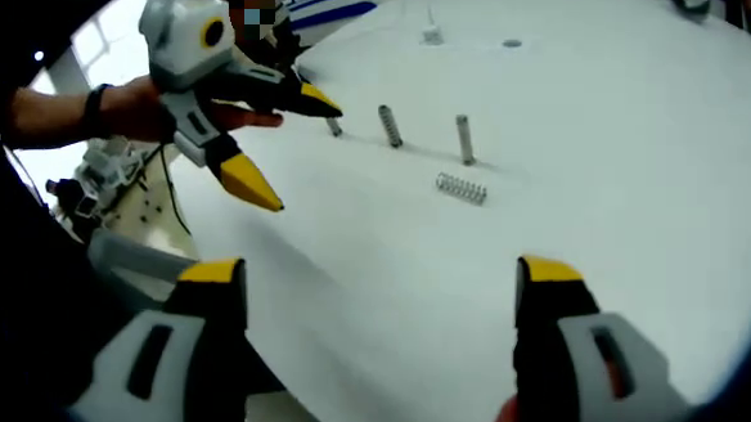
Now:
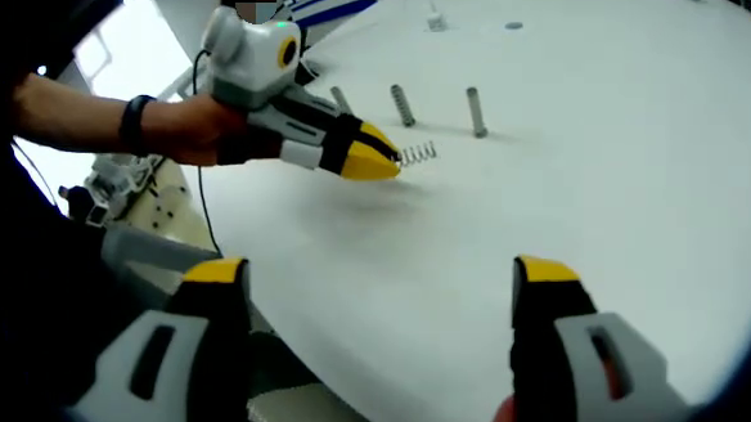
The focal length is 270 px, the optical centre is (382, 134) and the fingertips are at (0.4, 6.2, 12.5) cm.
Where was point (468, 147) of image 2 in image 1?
[456, 172]
